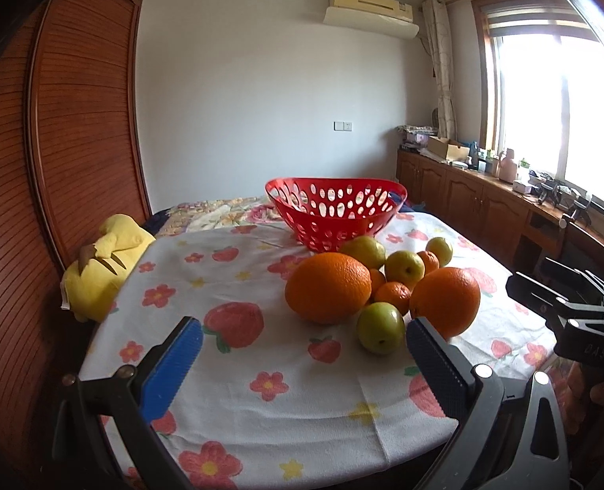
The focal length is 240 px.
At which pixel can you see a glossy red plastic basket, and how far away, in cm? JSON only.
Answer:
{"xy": [336, 209], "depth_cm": 50.7}

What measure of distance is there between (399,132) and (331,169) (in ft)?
2.619

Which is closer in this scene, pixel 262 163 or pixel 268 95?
pixel 268 95

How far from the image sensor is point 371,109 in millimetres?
1938

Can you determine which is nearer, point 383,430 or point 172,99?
point 383,430

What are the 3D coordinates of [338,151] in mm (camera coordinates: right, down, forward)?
(334, -868, 2107)

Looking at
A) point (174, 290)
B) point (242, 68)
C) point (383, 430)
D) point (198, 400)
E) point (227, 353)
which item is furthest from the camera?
point (242, 68)

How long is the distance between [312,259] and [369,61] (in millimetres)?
2300

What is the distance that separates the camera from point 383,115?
77.69 inches

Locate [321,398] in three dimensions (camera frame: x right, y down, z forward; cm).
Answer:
(1.7, 13.7, 18.5)

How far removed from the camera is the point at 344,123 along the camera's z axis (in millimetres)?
1982

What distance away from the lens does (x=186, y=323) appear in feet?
0.321

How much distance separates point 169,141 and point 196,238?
189.1 centimetres

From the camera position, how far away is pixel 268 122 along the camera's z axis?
6.212 feet

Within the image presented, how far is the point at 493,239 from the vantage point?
1.145m

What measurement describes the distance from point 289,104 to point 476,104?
1613 millimetres

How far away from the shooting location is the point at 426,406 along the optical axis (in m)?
0.164

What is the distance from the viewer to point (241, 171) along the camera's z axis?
2.073 m
